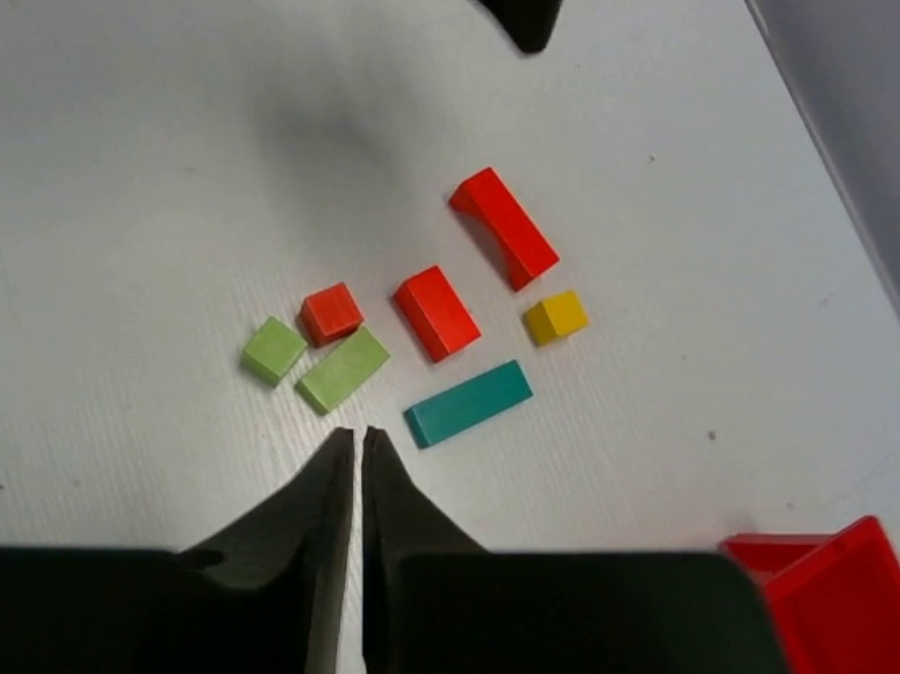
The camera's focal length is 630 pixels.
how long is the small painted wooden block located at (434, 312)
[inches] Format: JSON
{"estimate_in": 2.0}

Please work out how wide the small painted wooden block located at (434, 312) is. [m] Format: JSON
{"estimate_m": 0.032}

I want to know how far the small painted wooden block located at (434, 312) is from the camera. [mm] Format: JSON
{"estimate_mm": 364}

